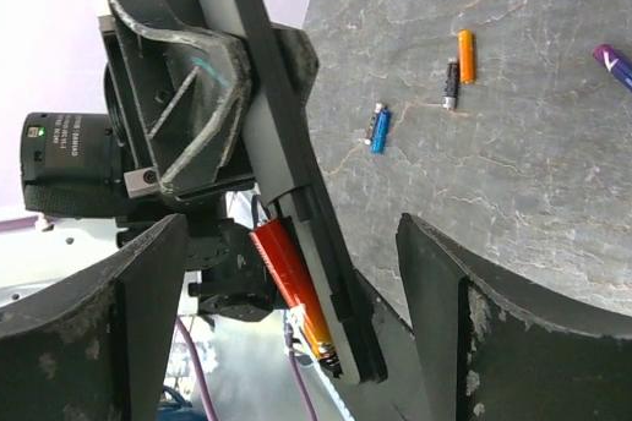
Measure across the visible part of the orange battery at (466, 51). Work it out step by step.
Actual size ≈ 4.4 cm
Opposite edges: (466, 29), (466, 83)
Size in the image = 83 - 29 = 54 px
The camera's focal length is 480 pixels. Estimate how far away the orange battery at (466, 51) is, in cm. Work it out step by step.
Depth = focal length * actual size / size in the image = 480 * 4.4 / 54 = 39.1 cm
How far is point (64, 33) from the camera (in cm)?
61.7
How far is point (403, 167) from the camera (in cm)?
44.1
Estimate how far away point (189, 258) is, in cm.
33.0
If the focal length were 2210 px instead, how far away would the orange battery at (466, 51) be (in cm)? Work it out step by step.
Depth = focal length * actual size / size in the image = 2210 * 4.4 / 54 = 180.1 cm
